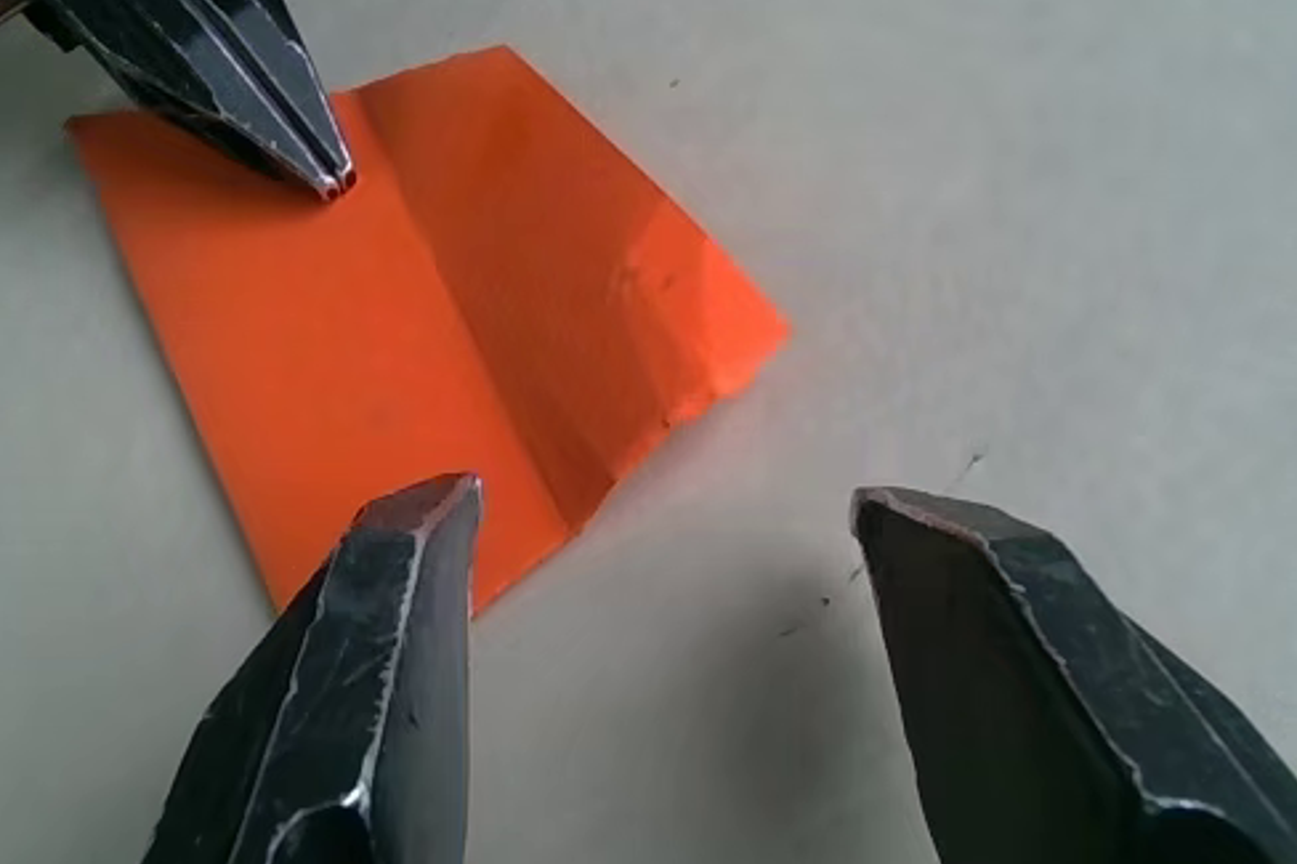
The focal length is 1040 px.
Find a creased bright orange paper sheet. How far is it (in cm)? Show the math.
Location: (503, 312)
Opposite edges: (186, 403), (666, 194)
Size in the image = sqrt((666 - 186)^2 + (403 - 194)^2) = 524 px
Real size: about 7.9 cm
Depth = focal length * real size / size in the image = 1040 * 7.9 / 524 = 15.7 cm
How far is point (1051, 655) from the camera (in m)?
0.066
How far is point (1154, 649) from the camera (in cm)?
6.7
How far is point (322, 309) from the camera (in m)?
0.158
